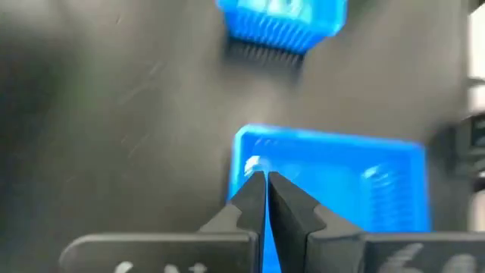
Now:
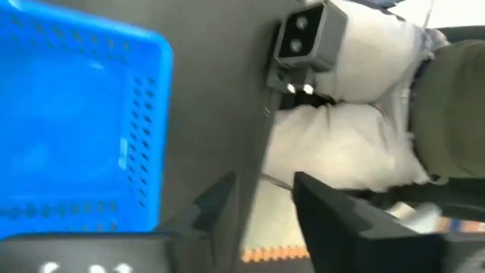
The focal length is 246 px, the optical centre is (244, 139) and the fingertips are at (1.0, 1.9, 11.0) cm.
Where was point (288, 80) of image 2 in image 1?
[479, 166]
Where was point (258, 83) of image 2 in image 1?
[442, 174]
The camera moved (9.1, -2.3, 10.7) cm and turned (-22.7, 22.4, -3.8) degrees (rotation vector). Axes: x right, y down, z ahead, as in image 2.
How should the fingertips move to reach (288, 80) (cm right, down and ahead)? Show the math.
Match in image 1: (479, 166)
Lens distortion: small
Corrected for the turn = (479, 166) rotated by (22.7, -22.4, 3.8) degrees = (344, 80)
Parallax in x = 344 - 288 = 56 px
Pixels from centre = 344 - 244 = 100 px
Depth = (focal length * move right - pixels from centre * move ahead) / parallax = (246 * 9.1 - 100 * 10.7) / 56 = (2238.6 - 1070) / 56 = 1168.6 / 56 = 20.9 cm
Right of the camera = (x - centre x) * depth / focal length = (288 - 244) * 20.9 / 246 = 3.7 cm
Down from the camera = (y - centre y) * depth / focal length = (80 - 139) * 20.9 / 246 = -5.0 cm
From the fingertips = (right, down, depth) - fingertips = (3.7, -5.0, 20.9) - (1.0, 1.9, 11.0) = (2.7, -6.9, 9.9) cm
Between the fingers? no
